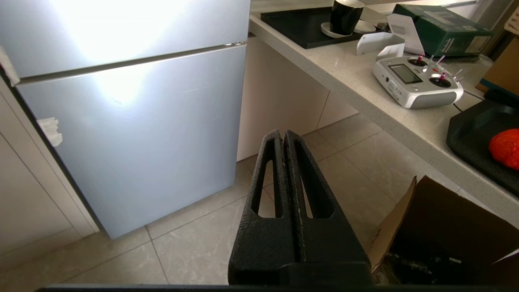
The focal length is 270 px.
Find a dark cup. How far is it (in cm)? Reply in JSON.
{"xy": [350, 12], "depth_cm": 77.6}
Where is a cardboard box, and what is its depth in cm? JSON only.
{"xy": [453, 37], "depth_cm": 75.2}
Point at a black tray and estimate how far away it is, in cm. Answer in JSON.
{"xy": [491, 117], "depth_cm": 61.3}
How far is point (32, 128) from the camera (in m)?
0.744
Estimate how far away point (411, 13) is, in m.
0.835
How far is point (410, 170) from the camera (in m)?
1.632
